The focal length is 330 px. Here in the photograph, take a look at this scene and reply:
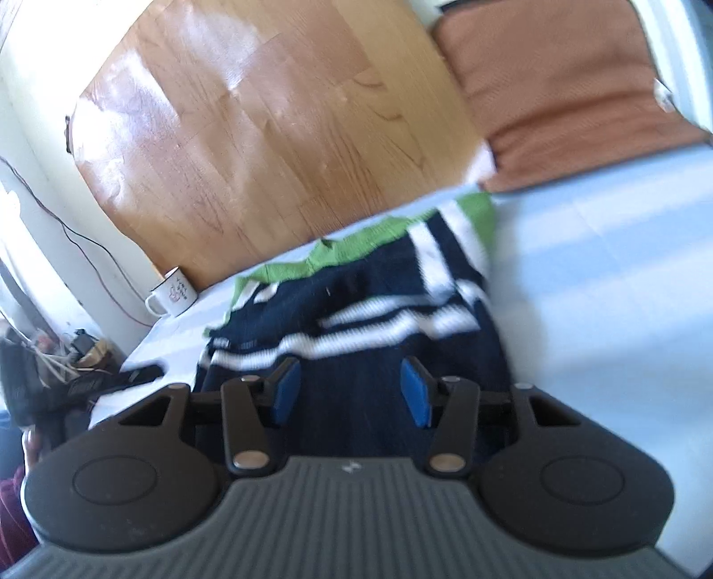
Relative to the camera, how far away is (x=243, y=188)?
0.542 metres

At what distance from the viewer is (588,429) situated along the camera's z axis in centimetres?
5.6

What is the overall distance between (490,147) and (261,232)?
0.418 metres

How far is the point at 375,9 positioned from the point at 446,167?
0.257 m

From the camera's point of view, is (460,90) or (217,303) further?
(217,303)

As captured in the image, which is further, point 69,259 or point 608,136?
point 69,259

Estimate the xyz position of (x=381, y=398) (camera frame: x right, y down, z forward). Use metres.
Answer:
(0.022, 0.075, 0.214)

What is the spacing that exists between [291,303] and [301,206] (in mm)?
258

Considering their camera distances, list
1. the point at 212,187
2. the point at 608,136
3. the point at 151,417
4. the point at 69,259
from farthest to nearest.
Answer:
the point at 69,259, the point at 212,187, the point at 608,136, the point at 151,417

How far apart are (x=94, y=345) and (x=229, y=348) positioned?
2.071 feet

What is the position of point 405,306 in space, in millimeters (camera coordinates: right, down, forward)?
(47, 16, 269)

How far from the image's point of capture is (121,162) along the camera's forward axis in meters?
0.536

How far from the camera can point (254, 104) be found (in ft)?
1.471

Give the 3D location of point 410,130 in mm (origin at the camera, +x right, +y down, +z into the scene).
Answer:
(89, -224, 433)

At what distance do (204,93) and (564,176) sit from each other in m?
0.540

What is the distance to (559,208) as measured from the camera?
273 mm

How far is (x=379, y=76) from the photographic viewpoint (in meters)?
0.389

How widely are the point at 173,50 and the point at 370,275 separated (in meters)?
0.511

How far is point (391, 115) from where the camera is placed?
1.389 feet

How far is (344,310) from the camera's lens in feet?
1.042

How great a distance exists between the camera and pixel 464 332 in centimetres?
21.1

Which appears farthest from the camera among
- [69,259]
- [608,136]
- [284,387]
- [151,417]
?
[69,259]

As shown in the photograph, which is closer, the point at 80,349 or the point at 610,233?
the point at 610,233
